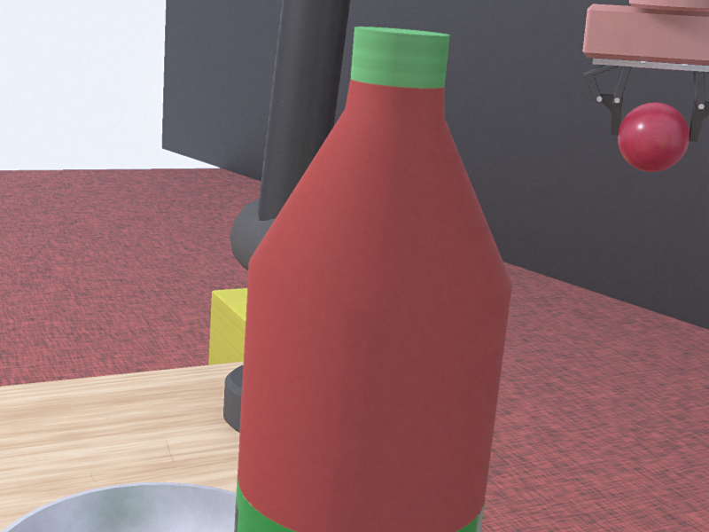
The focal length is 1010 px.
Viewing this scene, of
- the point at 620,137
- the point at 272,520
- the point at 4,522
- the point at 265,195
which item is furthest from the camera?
the point at 620,137

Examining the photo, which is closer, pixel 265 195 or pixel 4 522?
pixel 4 522

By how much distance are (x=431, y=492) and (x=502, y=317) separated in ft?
0.196

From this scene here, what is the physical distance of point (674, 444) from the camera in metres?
2.300

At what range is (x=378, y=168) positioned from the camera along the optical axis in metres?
0.307

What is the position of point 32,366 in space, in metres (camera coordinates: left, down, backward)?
(0.774, 0.242, -2.438)

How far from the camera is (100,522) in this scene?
21.68 inches

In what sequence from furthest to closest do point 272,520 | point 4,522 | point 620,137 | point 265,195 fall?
point 620,137 > point 265,195 > point 4,522 > point 272,520

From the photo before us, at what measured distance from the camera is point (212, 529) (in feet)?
1.836

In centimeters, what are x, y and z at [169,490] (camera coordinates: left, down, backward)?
(10.3, 12.5, -56.4)

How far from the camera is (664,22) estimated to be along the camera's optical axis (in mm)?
850

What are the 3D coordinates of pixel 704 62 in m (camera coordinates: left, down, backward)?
(-0.295, -0.171, -0.854)

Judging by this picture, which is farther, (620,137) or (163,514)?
(620,137)

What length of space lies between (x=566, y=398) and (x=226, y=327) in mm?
963

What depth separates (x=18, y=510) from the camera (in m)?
0.617

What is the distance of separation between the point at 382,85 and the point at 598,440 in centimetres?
210.2

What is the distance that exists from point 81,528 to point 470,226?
1.081 ft

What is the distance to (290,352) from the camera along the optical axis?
311 millimetres

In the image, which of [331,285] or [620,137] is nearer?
[331,285]

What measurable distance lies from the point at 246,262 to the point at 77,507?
0.238 m

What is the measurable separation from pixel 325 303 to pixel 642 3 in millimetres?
634

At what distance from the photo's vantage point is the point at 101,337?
8.741ft

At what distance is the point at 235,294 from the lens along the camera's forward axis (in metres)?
2.030
